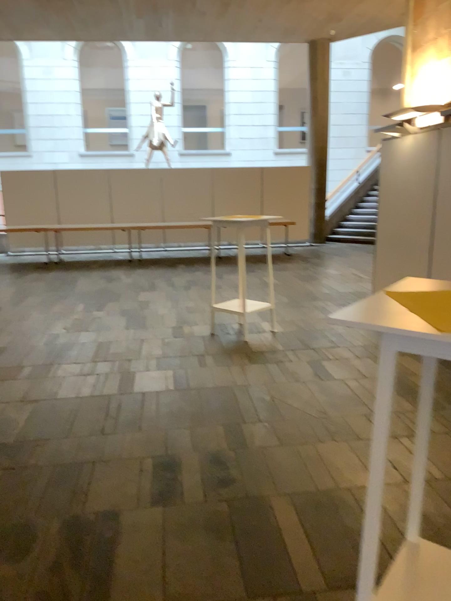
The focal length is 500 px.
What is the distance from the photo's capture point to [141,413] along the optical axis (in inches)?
132

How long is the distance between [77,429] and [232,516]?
129cm

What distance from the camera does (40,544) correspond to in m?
2.14

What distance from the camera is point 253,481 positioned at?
101 inches

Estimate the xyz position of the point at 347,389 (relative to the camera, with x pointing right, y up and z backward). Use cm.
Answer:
(89, -67, -368)

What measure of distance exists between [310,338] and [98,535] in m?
3.11

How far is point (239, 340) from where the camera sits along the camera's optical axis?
4.81 m

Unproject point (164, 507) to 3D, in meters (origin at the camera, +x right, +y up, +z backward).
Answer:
(-0.29, -0.99, -2.37)

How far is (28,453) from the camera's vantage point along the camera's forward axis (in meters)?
2.88

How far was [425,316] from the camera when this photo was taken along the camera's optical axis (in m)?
1.15

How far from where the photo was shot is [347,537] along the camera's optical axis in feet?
7.05

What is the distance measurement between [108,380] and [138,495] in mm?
1592

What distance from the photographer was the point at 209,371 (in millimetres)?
4113

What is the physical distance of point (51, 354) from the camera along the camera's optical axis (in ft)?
14.9

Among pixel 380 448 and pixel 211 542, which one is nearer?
pixel 380 448

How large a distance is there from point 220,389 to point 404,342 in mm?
2779

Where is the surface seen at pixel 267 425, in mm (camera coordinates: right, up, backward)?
(260, -795, -3156)

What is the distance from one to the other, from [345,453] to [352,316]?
74.4 inches

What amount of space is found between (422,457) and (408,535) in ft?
0.92
